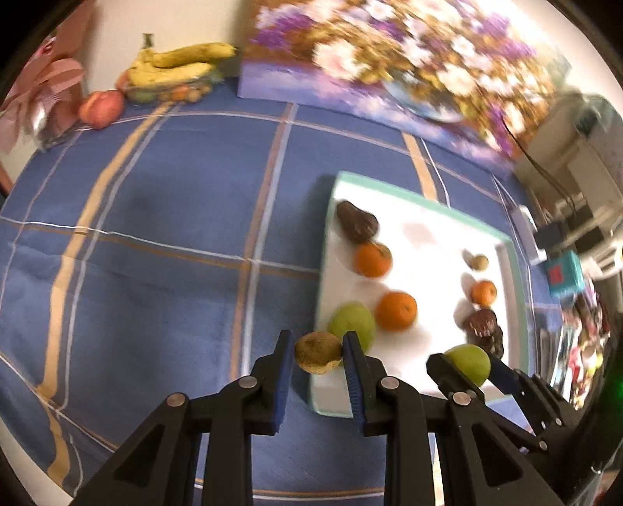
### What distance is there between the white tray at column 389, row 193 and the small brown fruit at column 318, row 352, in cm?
approx 20.8 centimeters

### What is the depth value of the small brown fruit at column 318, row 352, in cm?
It's about 11.8 centimeters away.

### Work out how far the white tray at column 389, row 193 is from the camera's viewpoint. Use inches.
The camera is 10.0 inches from the white tray at column 389, row 193.

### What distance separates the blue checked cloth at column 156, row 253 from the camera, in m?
The depth is 0.195 meters.

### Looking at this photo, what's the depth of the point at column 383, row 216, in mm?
Close to 263 millimeters.

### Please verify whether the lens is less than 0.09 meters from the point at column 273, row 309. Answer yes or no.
no

